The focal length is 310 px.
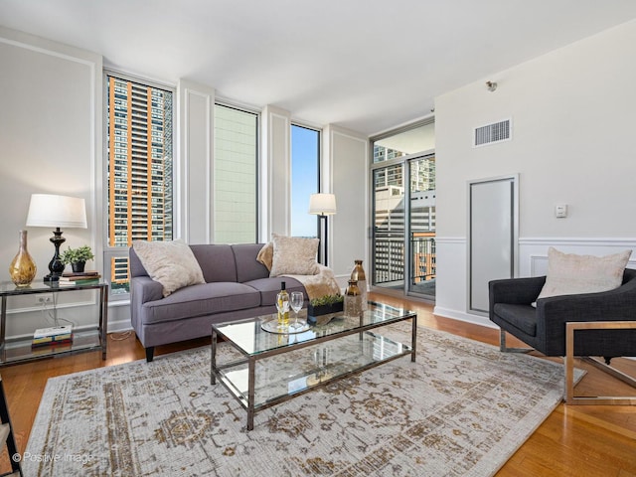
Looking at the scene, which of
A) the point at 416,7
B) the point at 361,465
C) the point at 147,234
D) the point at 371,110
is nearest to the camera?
the point at 361,465

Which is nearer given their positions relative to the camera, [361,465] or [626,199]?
[361,465]

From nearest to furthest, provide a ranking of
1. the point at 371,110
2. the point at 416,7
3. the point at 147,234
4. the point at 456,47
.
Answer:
the point at 416,7 < the point at 456,47 < the point at 147,234 < the point at 371,110

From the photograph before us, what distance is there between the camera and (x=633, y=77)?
2.51 meters

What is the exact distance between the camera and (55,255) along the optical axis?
262 cm

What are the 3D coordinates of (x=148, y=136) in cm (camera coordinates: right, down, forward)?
(-190, -115, 347)

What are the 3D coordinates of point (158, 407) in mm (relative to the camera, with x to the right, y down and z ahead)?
(-891, 947, 1725)

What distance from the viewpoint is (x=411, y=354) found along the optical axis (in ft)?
7.67

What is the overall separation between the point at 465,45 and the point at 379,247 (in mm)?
3204

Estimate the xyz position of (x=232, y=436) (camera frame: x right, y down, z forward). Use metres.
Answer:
(-0.42, 0.96, 1.49)

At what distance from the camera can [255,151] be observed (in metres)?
4.28

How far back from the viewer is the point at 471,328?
3.27 meters

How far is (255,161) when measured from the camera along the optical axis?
427 cm

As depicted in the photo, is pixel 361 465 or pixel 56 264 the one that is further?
pixel 56 264

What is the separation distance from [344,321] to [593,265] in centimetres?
184

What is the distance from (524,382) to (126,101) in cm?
441

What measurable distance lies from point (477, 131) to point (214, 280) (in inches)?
132

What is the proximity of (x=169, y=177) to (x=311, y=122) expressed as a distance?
2.31 m

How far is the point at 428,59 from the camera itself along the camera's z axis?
305 centimetres

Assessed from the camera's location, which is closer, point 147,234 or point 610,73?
point 610,73

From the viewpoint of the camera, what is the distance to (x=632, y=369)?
2303 mm

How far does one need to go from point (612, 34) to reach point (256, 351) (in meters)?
3.75

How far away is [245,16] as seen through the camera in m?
2.46
